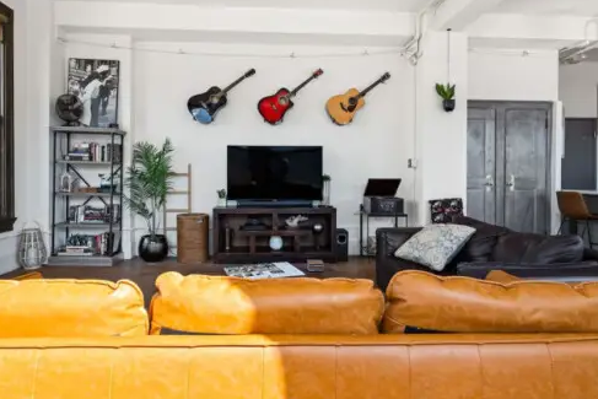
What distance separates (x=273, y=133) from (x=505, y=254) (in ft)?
11.1

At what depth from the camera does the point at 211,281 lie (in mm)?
1242

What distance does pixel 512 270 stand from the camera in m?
2.19

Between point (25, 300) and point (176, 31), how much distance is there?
4479mm

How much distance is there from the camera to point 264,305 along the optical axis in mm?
1198

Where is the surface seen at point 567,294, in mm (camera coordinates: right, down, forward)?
(726, 253, 1284)

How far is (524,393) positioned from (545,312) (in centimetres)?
23

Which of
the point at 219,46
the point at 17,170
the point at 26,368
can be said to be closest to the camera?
the point at 26,368

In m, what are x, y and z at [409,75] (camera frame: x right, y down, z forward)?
(1.36, -1.55, 5.64)

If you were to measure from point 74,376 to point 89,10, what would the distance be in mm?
4863

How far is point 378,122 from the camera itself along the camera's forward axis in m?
5.82

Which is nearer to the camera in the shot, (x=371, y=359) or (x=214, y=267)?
(x=371, y=359)

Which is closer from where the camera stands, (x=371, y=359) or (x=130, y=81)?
(x=371, y=359)

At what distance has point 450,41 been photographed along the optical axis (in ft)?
17.1

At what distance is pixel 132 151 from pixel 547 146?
205 inches

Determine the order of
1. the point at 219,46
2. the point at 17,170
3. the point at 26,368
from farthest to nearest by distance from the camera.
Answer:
the point at 219,46 → the point at 17,170 → the point at 26,368

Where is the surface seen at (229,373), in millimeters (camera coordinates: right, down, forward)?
(-165, 403, 1074)

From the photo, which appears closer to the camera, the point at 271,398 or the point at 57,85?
the point at 271,398

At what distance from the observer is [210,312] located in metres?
1.19

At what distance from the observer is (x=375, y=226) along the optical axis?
231 inches

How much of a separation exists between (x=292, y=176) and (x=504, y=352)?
4375mm

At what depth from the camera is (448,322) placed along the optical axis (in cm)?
124

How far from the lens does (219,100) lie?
17.6 ft
